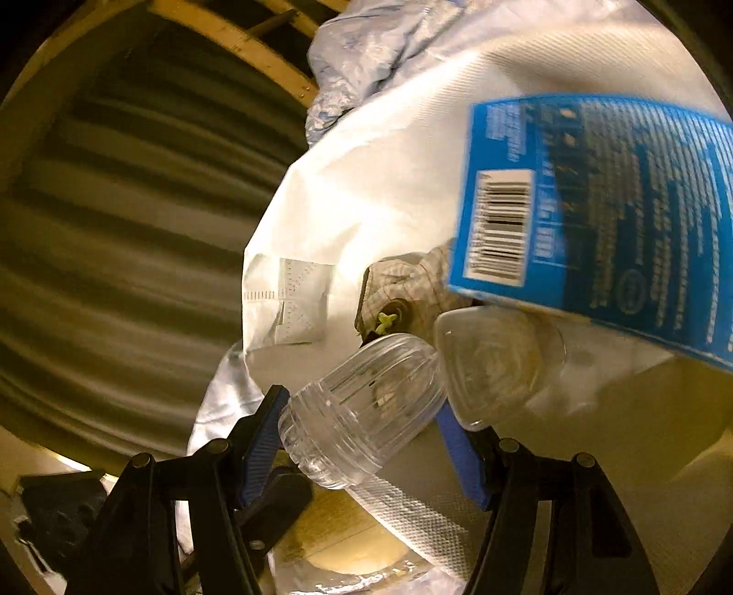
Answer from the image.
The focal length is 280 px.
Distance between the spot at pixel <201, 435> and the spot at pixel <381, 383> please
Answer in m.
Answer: 0.281
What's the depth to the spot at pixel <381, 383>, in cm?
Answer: 10.4
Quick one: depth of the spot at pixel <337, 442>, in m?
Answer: 0.095
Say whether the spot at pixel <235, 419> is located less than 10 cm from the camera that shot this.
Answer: no
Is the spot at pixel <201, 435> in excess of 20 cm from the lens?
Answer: yes
